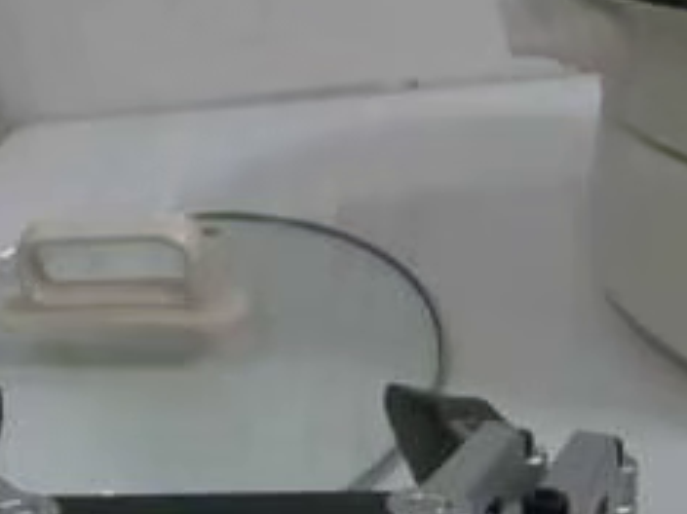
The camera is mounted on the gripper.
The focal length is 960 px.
(1) Work out how far the cover at (135,334) is from the camera's viewpoint.
(A) 0.77 m
(B) 0.46 m
Solution: B
(2) I want to know how far the spot at (59,243) is from the camera.
(A) 0.60 m
(B) 0.42 m
Solution: B
(3) From this vantage point, how far off is the spot at (211,176)?
(A) 0.63 m
(B) 1.36 m
Solution: A
